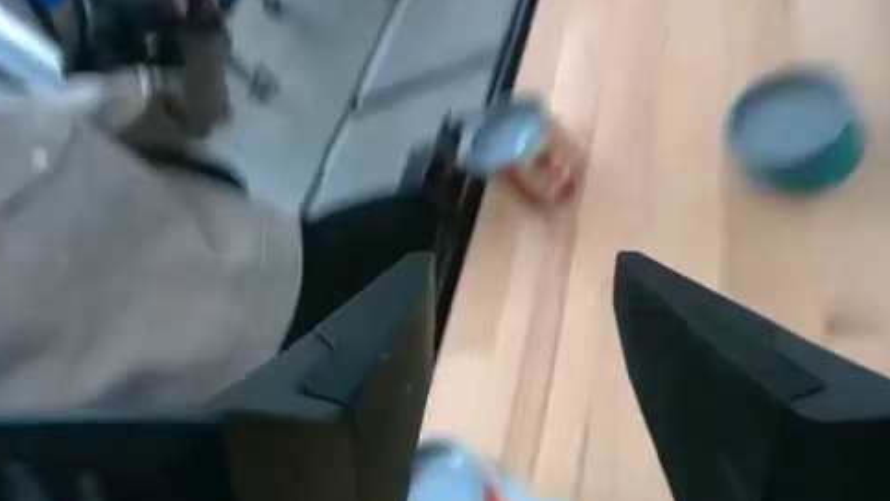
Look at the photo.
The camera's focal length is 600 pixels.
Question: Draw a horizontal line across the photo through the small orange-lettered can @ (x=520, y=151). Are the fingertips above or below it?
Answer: below

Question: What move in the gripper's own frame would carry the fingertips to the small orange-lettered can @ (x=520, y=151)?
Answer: right 1.7 centimeters, down 6.5 centimeters, forward 27.5 centimeters

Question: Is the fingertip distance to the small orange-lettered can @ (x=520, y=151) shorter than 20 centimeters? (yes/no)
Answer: no

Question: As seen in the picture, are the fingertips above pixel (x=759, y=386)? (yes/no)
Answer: yes

